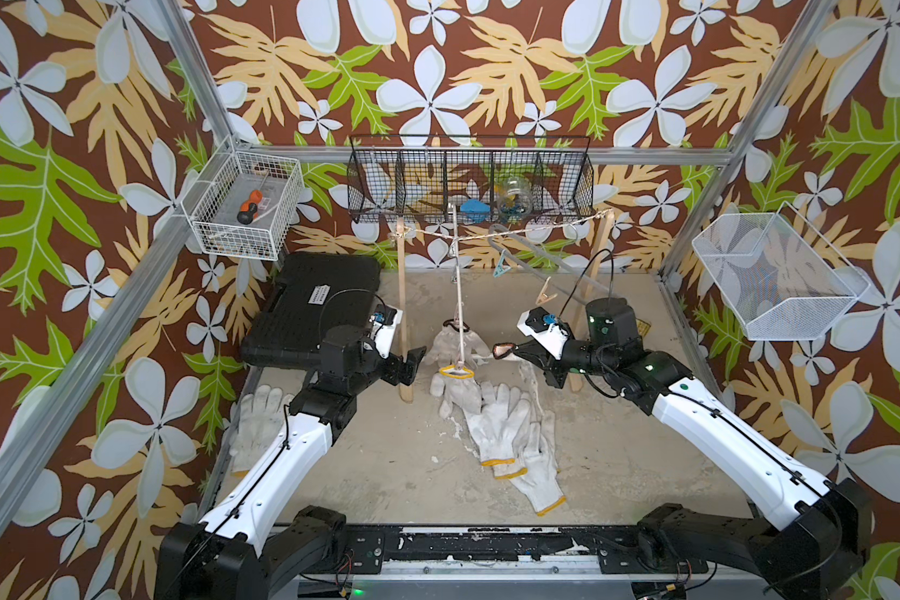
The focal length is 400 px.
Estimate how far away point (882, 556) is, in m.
0.618
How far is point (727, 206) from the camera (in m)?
1.003
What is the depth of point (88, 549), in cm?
57.6
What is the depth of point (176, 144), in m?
0.777
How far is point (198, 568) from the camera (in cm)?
44.5
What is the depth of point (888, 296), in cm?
61.3
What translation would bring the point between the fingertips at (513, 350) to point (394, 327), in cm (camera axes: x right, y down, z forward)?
-21.9, -4.6, -4.0
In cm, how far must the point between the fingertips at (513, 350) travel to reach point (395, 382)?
23.0
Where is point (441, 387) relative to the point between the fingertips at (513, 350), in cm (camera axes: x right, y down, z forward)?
-14.3, 10.0, 15.7
